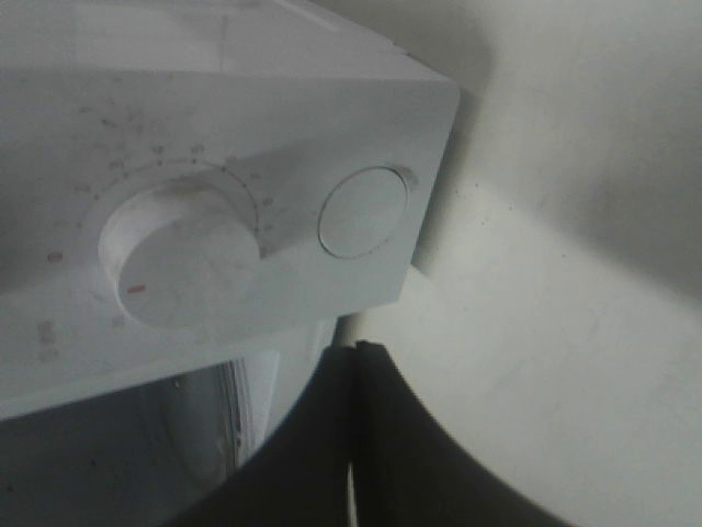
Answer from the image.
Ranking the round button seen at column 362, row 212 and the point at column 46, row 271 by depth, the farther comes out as the round button seen at column 362, row 212.
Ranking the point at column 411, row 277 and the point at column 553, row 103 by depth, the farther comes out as the point at column 411, row 277.
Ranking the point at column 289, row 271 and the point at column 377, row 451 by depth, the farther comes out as the point at column 289, row 271.
